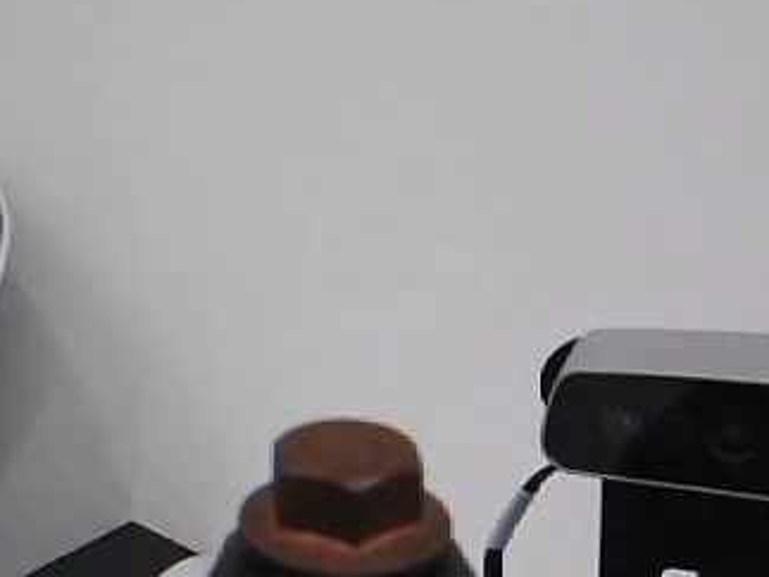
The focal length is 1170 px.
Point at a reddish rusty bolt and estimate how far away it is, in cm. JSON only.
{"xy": [346, 509], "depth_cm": 9.9}
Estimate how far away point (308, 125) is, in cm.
77.0
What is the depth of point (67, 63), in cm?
84.1
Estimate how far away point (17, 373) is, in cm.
91.6
